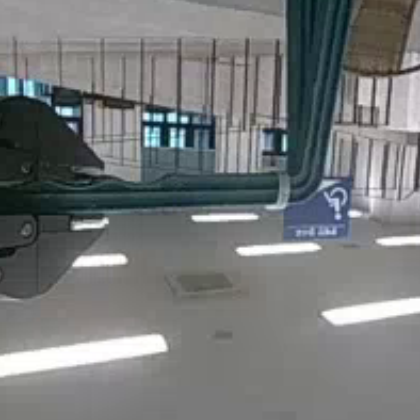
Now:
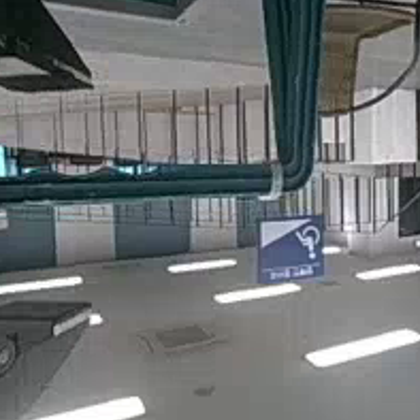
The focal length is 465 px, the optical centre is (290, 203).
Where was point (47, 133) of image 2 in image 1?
[86, 73]
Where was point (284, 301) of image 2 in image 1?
[304, 259]
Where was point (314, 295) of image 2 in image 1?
[334, 256]
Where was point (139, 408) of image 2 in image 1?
[162, 345]
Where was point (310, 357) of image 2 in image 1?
[326, 314]
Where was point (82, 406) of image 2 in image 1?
[108, 338]
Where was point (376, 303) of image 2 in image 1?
[394, 270]
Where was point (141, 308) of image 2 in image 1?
[165, 252]
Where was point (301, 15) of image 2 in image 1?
moved
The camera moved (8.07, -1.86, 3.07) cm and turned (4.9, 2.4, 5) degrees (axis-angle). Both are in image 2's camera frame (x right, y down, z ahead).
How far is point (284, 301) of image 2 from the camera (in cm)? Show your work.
Match in image 1: (304, 259)
Lens distortion: small
Without the rotation = (304, 259) rotated by (-4.9, -2.4, -5) degrees = (291, 299)
Shift in x = 291 - 284 = 7 px, too small to triangulate
Depth ~ 549.7 cm
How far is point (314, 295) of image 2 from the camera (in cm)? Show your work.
Match in image 1: (334, 256)
Lens distortion: small
Without the rotation = (334, 256) rotated by (-4.9, -2.4, -5) degrees = (321, 293)
Shift in x = 321 - 314 = 7 px, too small to triangulate
Depth ~ 569.6 cm
